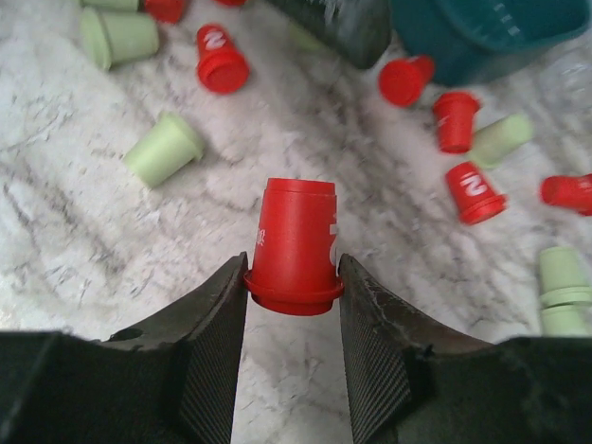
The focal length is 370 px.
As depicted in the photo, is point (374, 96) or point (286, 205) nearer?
point (286, 205)

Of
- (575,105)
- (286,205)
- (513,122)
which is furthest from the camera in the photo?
(575,105)

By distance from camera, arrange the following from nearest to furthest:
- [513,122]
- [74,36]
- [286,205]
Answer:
[286,205]
[74,36]
[513,122]

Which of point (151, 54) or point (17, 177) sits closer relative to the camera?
point (17, 177)

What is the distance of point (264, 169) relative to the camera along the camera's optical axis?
264mm

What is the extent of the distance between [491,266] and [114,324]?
26.8 cm

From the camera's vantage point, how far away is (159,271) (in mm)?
227

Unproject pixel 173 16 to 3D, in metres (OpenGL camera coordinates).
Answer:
(-0.090, 0.151, -0.272)

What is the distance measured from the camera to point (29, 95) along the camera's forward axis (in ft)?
0.78

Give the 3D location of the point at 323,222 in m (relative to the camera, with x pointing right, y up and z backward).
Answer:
(0.010, 0.000, -0.132)

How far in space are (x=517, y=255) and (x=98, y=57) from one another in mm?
338

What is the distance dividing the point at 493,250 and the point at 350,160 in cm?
13.4

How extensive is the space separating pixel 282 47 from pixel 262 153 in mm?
99

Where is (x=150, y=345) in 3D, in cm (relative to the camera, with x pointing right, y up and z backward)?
(-2.6, -2.2, -6.7)

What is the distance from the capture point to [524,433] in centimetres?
2.8

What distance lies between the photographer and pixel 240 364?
0.08 metres

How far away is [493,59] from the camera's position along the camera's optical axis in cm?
28.3

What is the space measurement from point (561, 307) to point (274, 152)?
23.6cm

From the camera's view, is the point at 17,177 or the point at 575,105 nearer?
the point at 17,177

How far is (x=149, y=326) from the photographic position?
0.08 metres

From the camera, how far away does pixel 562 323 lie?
0.854ft

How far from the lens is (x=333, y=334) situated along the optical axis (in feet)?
0.25

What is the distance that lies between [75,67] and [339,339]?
272 millimetres
